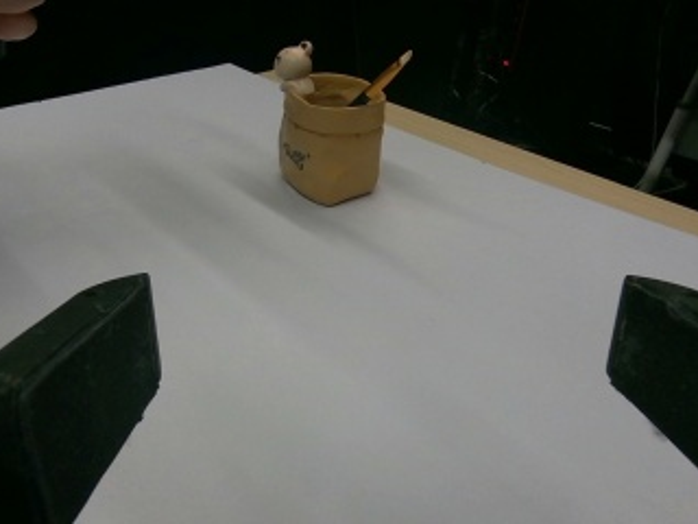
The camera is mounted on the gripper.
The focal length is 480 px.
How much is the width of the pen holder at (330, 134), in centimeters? 7.5
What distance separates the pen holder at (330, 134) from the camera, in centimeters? 32.1
